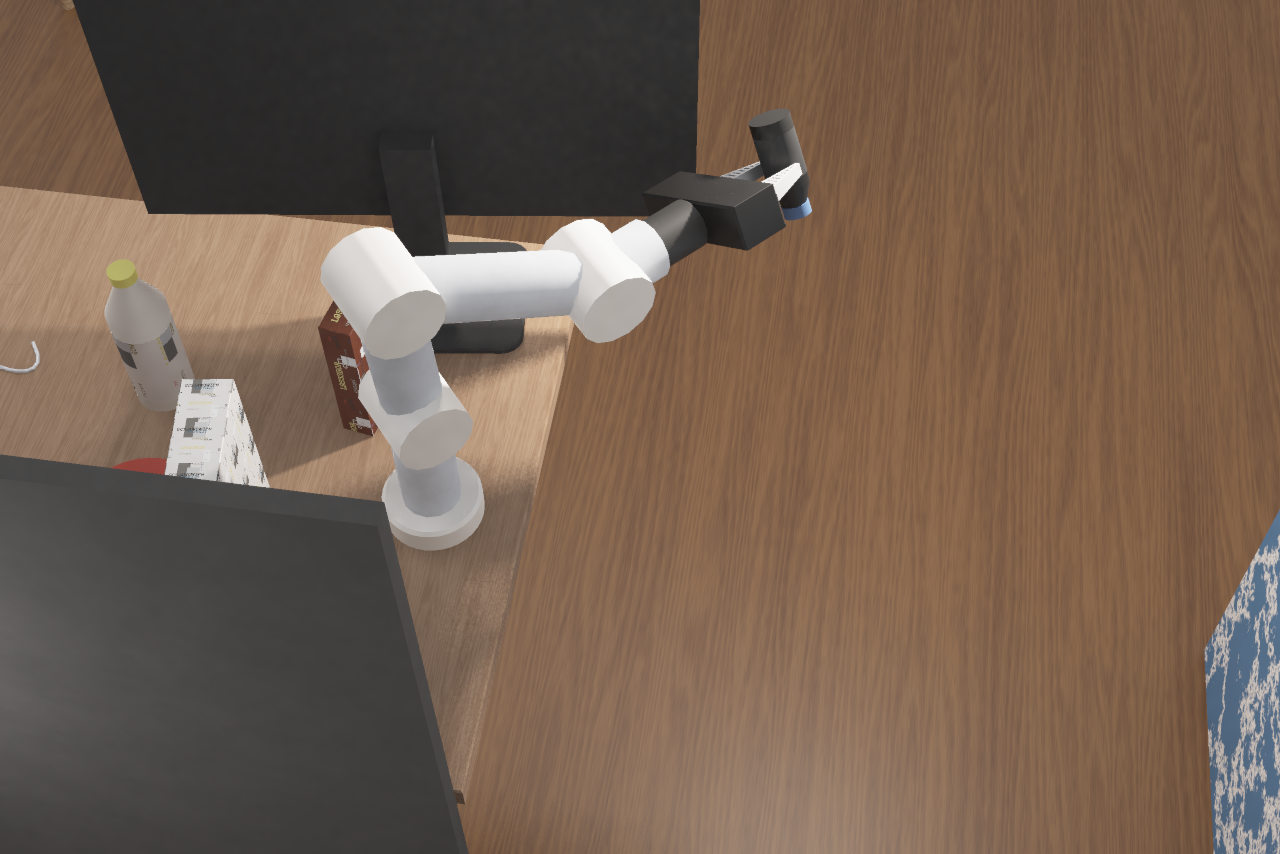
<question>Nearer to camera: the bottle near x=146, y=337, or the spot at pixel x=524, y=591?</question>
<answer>bottle near x=146, y=337</answer>
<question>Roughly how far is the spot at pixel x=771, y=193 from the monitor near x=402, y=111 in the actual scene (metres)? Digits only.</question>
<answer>0.41</answer>
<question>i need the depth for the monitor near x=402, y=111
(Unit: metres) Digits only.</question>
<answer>1.79</answer>
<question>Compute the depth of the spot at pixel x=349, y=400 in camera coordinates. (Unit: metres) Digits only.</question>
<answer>1.88</answer>
